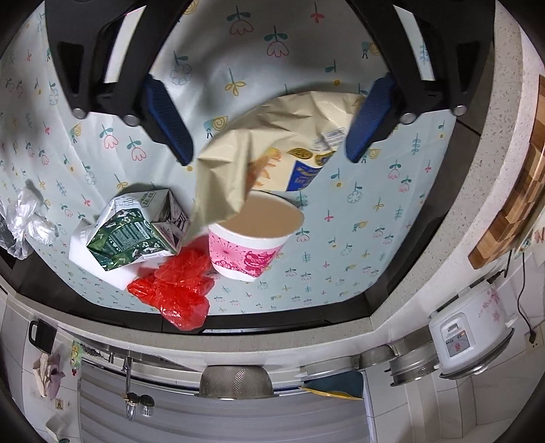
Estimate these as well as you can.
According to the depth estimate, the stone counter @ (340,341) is 391 mm from the camera.
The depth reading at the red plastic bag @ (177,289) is 192 mm.
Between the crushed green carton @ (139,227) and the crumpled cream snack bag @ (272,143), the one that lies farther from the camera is the crushed green carton.
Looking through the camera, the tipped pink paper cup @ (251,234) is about 154 mm away.
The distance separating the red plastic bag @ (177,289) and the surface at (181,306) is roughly 18 mm.
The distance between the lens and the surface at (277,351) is 390 mm.
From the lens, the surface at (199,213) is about 90 mm away.
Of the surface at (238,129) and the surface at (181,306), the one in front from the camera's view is the surface at (238,129).
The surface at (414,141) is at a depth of 163 mm.
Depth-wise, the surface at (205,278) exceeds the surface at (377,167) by 34 mm.
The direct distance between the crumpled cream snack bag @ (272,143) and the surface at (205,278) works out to 175 mm.
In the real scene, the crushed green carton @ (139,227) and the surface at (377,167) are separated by 241 mm, point to point.
